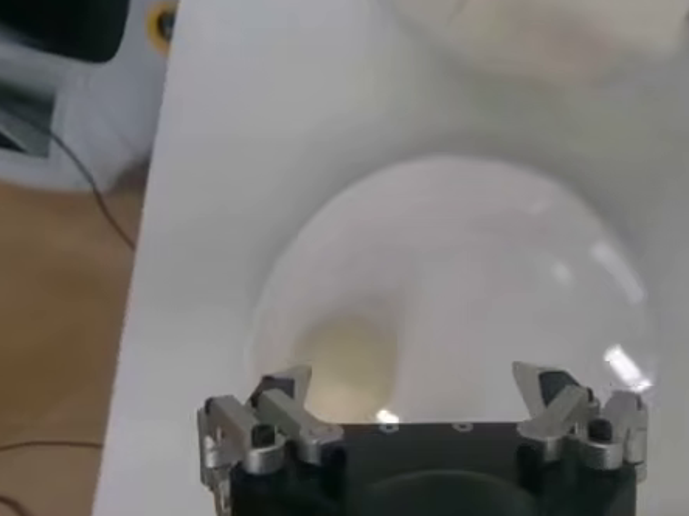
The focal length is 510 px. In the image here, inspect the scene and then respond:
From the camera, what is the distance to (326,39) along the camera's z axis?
1.257 ft

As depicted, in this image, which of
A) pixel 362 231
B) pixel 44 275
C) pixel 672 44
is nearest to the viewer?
pixel 672 44

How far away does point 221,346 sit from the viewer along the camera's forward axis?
386 mm

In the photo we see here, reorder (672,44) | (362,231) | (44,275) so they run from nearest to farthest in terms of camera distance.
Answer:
(672,44) < (362,231) < (44,275)

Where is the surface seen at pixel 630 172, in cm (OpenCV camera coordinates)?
(23.6, -7.0, 40.0)

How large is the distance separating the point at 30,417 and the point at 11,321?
207 mm

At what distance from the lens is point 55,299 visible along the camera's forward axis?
3.702 ft

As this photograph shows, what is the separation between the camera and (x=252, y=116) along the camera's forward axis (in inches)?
15.05

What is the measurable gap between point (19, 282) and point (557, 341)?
1.12 m

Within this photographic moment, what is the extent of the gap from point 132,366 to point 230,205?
0.447 ft

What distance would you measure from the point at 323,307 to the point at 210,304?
0.08 metres

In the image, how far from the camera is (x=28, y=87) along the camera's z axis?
2.941ft

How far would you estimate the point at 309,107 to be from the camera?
15.12 inches

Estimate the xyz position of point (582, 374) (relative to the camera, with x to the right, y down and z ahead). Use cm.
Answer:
(19.2, 9.4, 39.6)

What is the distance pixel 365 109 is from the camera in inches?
15.21

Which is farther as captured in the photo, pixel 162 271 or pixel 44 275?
pixel 44 275

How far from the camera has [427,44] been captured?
0.39 meters

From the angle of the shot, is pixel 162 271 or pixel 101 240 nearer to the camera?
pixel 162 271

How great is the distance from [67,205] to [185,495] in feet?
2.99

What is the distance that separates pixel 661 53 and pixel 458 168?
0.17m

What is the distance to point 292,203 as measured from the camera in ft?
1.26

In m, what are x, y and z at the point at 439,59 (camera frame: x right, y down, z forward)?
(0.074, -0.153, 0.388)
